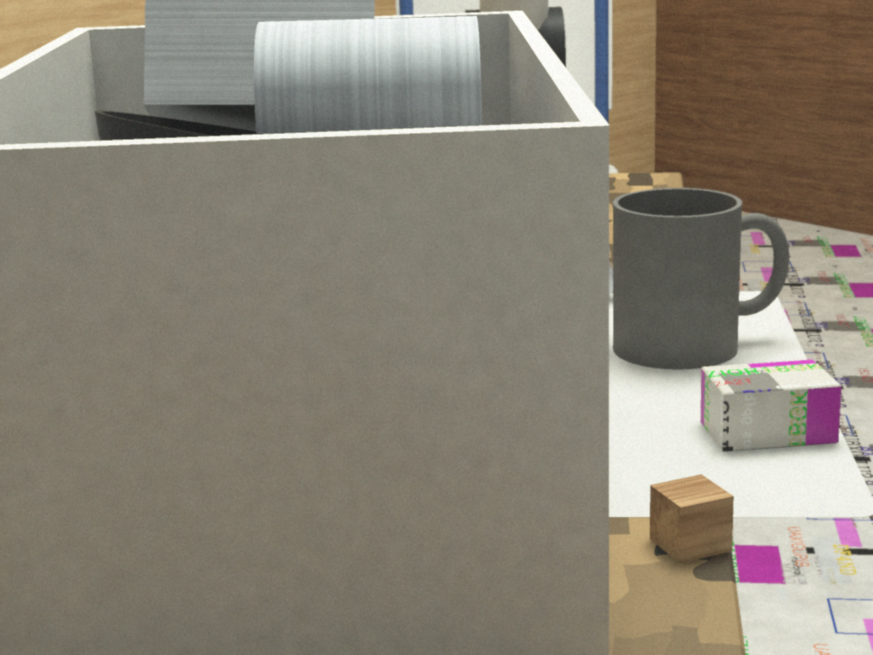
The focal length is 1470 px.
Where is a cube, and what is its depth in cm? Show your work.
Position in the image: (691, 518)
Endpoints: (691, 476), (691, 559)
Apparent span = 559 - 476 = 83 px
Actual span ~ 4.0 cm
Depth = focal length * actual span / apparent span = 1470 * 4.0 / 83 = 70.8 cm
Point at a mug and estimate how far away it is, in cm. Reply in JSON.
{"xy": [685, 276], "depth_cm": 89.3}
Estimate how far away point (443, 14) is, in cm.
85.6
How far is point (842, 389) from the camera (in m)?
2.996
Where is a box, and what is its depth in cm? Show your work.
Position in the image: (770, 405)
Endpoints: (700, 410), (839, 400)
Apparent span = sqrt((839 - 700)**2 + (410 - 400)**2) = 139 px
Actual span ~ 7.5 cm
Depth = focal length * actual span / apparent span = 1470 * 7.5 / 139 = 79.3 cm
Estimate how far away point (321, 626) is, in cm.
55.5
